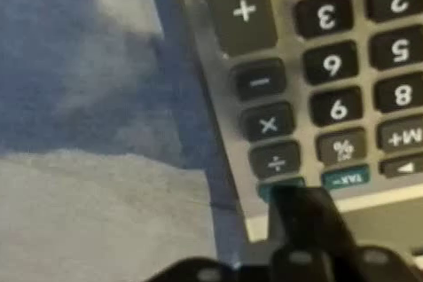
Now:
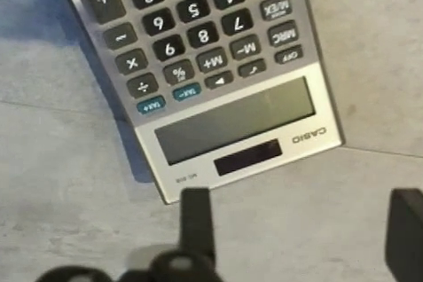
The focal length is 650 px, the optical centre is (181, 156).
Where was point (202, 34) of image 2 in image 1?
[402, 91]
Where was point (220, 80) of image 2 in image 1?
[408, 166]
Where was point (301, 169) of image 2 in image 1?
out of view
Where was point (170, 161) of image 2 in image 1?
hidden
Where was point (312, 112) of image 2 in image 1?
out of view
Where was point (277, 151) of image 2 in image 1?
out of view
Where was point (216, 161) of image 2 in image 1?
hidden
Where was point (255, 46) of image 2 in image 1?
out of view
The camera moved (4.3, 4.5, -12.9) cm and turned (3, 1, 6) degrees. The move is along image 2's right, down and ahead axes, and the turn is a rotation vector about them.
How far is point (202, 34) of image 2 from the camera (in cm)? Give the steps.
In image 1: (402, 91)
Lens distortion: small
Without the rotation = (402, 91) rotated by (-3, -1, -6) degrees = (382, 104)
Shift in x = 382 - 202 = 180 px
Pixels from centre = 382 - 181 = 201 px
Depth = (focal length * move right - pixels from centre * move ahead) / shift = (650 * 4.3 - 201 * (-12.9)) / 180 = (2795 - (-2592.9)) / 180 = 5387.9 / 180 = 29.9 cm
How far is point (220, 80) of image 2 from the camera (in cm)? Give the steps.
In image 1: (408, 166)
Lens distortion: small
Without the rotation = (408, 166) rotated by (-3, -1, -6) degrees = (397, 177)
Shift in x = 397 - 220 = 177 px
Pixels from centre = 397 - 181 = 216 px
Depth = (focal length * move right - pixels from centre * move ahead) / shift = (650 * 4.3 - 216 * (-12.9)) / 177 = (2795 - (-2786.4)) / 177 = 5581.4 / 177 = 31.5 cm
